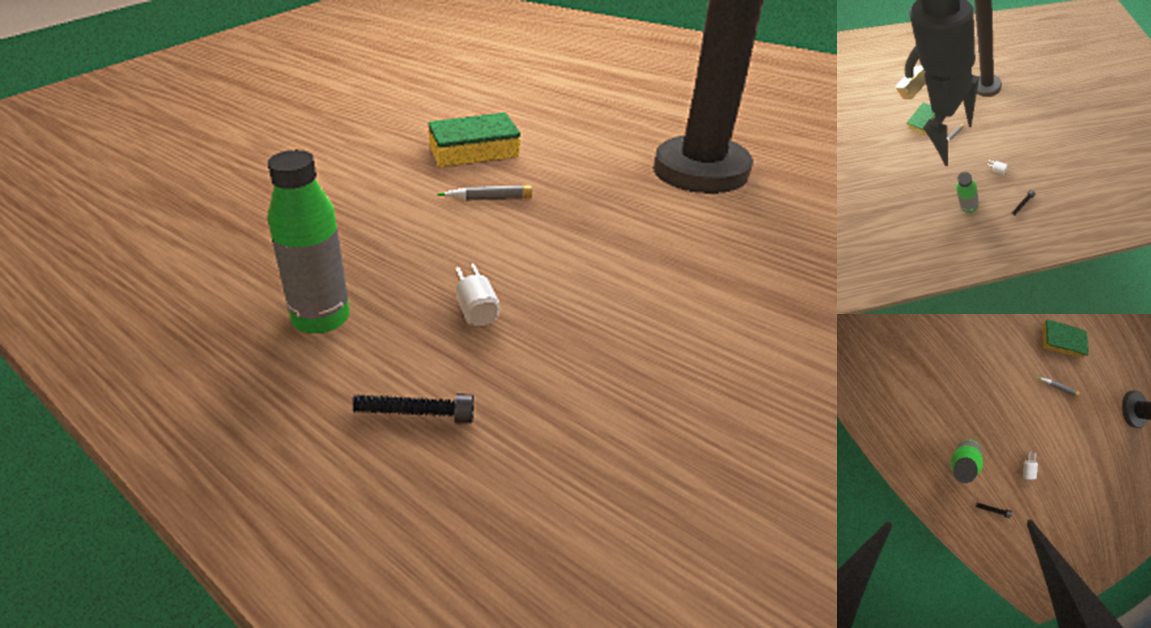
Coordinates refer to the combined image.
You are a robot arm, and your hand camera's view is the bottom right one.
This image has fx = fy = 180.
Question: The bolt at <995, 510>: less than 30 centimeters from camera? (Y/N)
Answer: N

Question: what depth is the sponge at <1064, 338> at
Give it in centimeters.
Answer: 26.9 centimeters

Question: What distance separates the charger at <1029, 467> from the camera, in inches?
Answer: 13.3 inches

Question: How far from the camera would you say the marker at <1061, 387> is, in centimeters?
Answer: 31.3 centimeters

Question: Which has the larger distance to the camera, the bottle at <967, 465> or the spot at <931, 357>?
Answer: the spot at <931, 357>

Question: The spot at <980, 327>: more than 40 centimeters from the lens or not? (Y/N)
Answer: N

